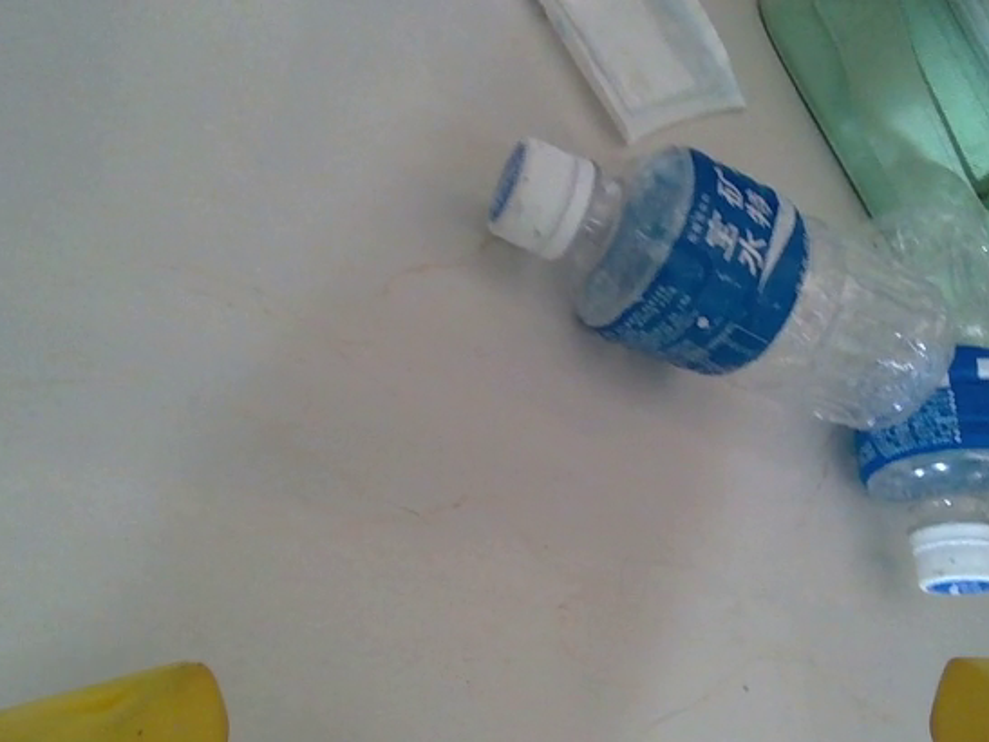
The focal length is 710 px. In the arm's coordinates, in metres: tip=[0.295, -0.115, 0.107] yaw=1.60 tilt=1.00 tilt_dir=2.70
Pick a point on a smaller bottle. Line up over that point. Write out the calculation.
Smaller bottle: at (959, 456)
Where the gripper would land: (347, 716)
Offset right in the picture ≈ 0.199 m
Offset up in the picture ≈ 0.087 m
Picture right, in the arm's axes = (cos(yaw), sin(yaw)) = (cos(1.60), sin(1.60)) = (-0.029, 1.000)
Picture up, in the arm's axes = (-sin(yaw), cos(yaw)) = (-1.000, -0.029)
Move = offset right × picture right + offset up × picture up = 0.199 × (-0.029, 1.000) + 0.087 × (-1.000, -0.029) = (-0.093, 0.196) m
Goal = tip + move = (0.295, -0.115) + (-0.093, 0.196) = (0.202, 0.081) m
Distance to move = √((-0.093)² + 0.196²) = 0.217 m
Lined up already (within 0.02 m)? 0.217 ≥ 0.02, so no
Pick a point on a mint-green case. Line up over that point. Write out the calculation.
Mint-green case: at (968, 85)
Where the gripper would land: (347, 716)
Offset right in the picture ≈ 0.231 m
Offset up in the picture ≈ 0.267 m
Picture right, in the arm's axes = (cos(yaw), sin(yaw)) = (cos(1.60), sin(1.60)) = (-0.029, 1.000)
Picture up, in the arm's axes = (-sin(yaw), cos(yaw)) = (-1.000, -0.029)
Move = offset right × picture right + offset up × picture up = 0.231 × (-0.029, 1.000) + 0.267 × (-1.000, -0.029) = (-0.274, 0.223) m
Goal = tip + move = (0.295, -0.115) + (-0.274, 0.223) = (0.021, 0.108) m
Distance to move = √((-0.274)² + 0.223²) = 0.353 m
Lined up already (within 0.02 m)? 0.353 ≥ 0.02, so no
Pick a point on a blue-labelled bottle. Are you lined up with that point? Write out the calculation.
Blue-labelled bottle: at (698, 266)
Where the gripper would land: (347, 716)
Offset right in the picture ≈ 0.068 m
Offset up in the picture ≈ 0.117 m
Picture right, in the arm's axes = (cos(yaw), sin(yaw)) = (cos(1.60), sin(1.60)) = (-0.029, 1.000)
Picture up, in the arm's axes = (-sin(yaw), cos(yaw)) = (-1.000, -0.029)
Move = offset right × picture right + offset up × picture up = 0.068 × (-0.029, 1.000) + 0.117 × (-1.000, -0.029) = (-0.119, 0.065) m
Goal = tip + move = (0.295, -0.115) + (-0.119, 0.065) = (0.176, -0.050) m
Distance to move = √((-0.119)² + 0.065²) = 0.136 m
Lined up (within 0.02 m)? 0.136 ≥ 0.02, so no
